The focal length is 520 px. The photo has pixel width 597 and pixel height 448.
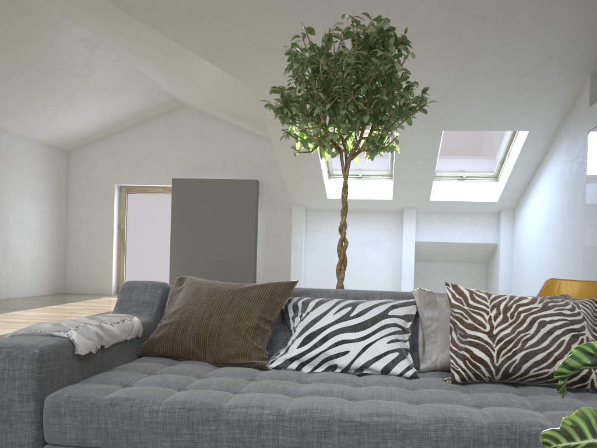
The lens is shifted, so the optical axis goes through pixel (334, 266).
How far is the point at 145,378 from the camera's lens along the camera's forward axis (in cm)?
167

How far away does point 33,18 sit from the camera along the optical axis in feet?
20.1

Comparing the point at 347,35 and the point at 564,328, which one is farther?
the point at 347,35

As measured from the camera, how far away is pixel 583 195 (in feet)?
18.1

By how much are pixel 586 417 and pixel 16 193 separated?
10.1 metres

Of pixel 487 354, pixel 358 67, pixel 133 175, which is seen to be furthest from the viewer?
pixel 133 175

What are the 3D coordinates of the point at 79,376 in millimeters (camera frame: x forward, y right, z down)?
(1649, -812, 349)

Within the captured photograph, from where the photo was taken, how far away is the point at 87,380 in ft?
5.38

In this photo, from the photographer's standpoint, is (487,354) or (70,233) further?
(70,233)

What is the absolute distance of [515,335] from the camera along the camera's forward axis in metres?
1.70

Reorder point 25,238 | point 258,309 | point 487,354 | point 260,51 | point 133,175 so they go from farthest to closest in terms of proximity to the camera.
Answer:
point 133,175 → point 25,238 → point 260,51 → point 258,309 → point 487,354

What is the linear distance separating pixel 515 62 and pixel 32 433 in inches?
213

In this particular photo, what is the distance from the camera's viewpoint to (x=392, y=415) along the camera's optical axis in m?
1.37

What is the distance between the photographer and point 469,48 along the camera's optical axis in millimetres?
5213

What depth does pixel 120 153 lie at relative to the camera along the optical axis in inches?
395

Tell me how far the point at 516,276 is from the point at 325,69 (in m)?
6.51

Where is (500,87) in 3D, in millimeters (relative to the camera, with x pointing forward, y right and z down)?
(5710, 1834, -1982)

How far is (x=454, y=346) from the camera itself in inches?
70.9

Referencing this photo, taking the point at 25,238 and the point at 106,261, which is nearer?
the point at 25,238

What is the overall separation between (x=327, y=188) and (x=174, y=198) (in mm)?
3119

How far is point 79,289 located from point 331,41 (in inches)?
363

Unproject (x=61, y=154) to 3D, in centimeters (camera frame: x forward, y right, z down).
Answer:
(995, -525, -215)

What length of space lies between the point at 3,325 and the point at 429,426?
5.69 m
